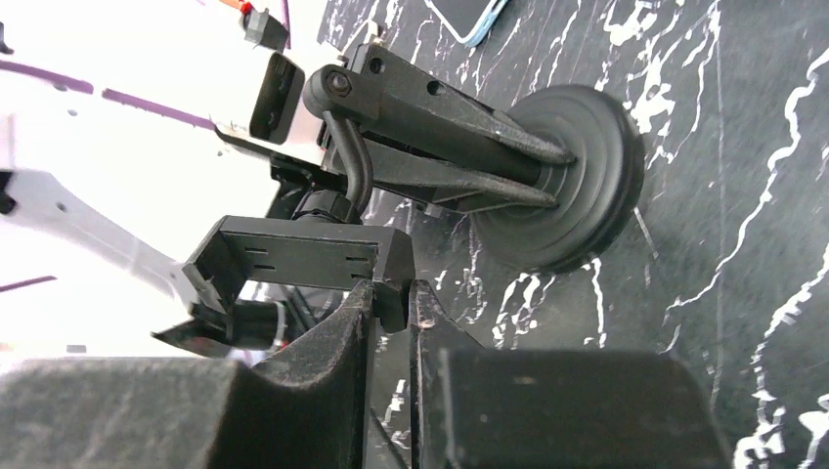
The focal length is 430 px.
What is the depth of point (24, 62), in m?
0.260
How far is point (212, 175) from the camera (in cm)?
32.7
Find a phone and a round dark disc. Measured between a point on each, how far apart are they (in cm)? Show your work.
Phone: at (467, 26), depth ≈ 33.3 cm
Round dark disc: at (543, 239), depth ≈ 23.2 cm
Difference in the image plane ≈ 17.1 cm
Depth difference = 33.3 - 23.2 = 10.1 cm
Total distance = √(difference in the image plane² + depth difference²) = √(17.1² + 10.1²) = 19.9 cm
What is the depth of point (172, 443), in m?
0.030
